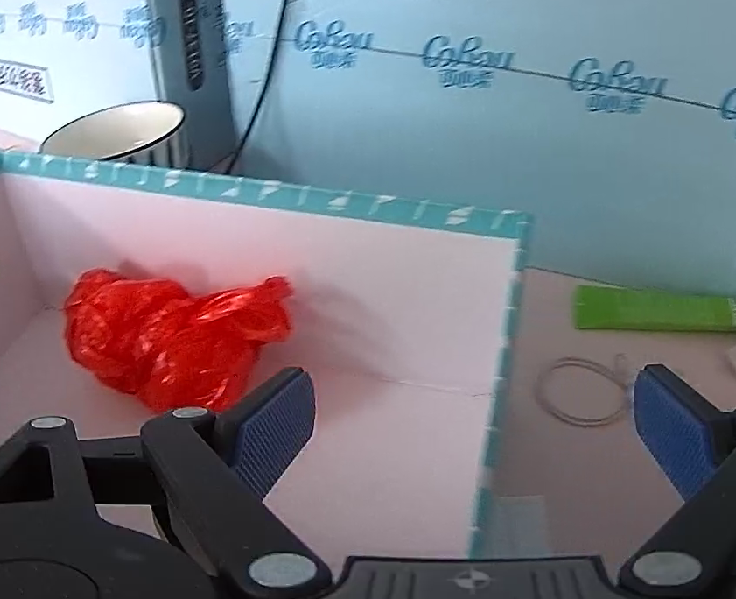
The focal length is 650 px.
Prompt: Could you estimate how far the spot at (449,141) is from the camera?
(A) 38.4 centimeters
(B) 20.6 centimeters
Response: A

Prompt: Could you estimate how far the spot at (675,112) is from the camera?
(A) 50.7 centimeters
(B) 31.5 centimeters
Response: B

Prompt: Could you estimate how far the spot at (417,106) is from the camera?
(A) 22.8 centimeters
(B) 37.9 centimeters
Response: B

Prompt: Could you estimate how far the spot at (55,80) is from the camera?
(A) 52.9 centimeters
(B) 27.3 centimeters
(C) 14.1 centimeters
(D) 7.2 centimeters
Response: A

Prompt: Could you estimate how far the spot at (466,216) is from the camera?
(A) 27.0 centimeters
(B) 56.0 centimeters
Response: A

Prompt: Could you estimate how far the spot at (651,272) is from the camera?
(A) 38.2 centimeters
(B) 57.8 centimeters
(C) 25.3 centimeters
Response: A

